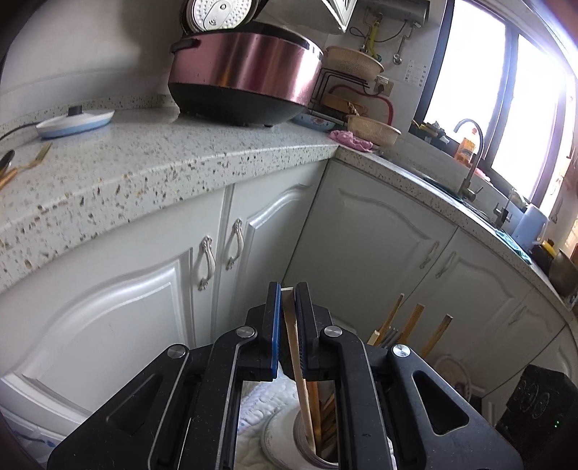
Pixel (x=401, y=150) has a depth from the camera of 98.6 cm.
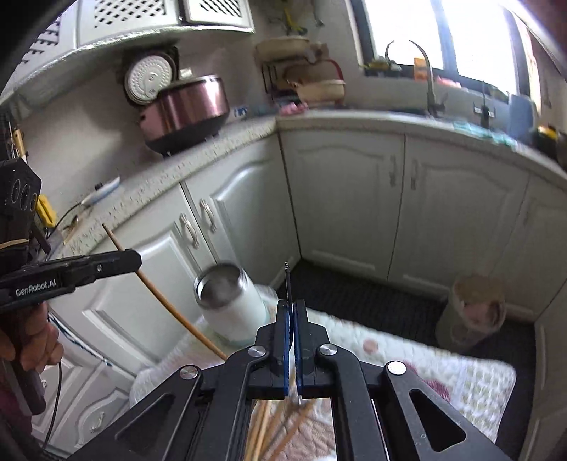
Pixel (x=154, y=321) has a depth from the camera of 48.9 cm.
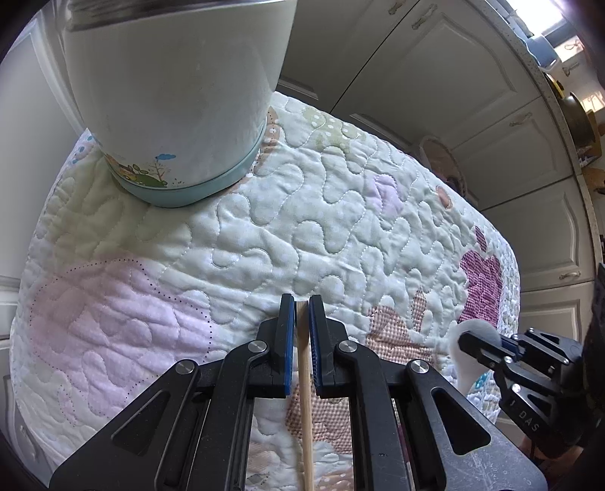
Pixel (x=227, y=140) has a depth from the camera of 9.2 cm.
